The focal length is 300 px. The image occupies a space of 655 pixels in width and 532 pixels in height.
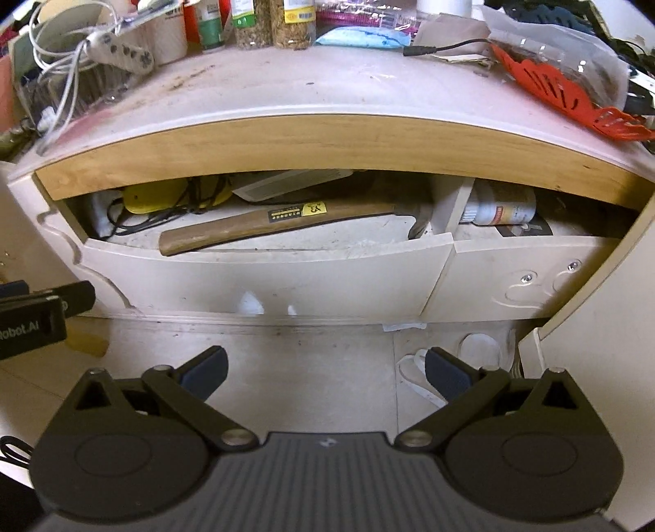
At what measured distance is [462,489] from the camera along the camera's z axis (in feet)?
0.127

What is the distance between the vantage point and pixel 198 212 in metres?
0.378

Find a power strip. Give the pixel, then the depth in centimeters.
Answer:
(123, 51), 23.1 centimeters

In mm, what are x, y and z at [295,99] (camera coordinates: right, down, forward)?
(-23, -129, 197)

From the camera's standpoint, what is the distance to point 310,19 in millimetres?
291

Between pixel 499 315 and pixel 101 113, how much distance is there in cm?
59.6

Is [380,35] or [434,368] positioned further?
[380,35]

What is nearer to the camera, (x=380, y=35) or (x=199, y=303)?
(x=380, y=35)

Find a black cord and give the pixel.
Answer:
[194, 194]

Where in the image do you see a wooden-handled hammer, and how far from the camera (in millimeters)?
(262,227), 336 millimeters

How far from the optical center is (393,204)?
1.159 feet

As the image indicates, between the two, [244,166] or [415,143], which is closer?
[415,143]

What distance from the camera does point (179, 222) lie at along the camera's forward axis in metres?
0.376

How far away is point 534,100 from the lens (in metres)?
0.233

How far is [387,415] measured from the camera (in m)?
0.407

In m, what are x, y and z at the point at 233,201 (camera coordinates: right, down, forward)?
(-0.125, -0.100, 0.389)

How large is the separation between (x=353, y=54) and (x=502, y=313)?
0.403 meters

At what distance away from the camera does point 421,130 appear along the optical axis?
0.198 m

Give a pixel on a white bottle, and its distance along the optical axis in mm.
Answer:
[504, 207], 319 mm

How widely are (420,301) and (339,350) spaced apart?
15.6cm

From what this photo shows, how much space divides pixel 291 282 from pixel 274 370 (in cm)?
17.1
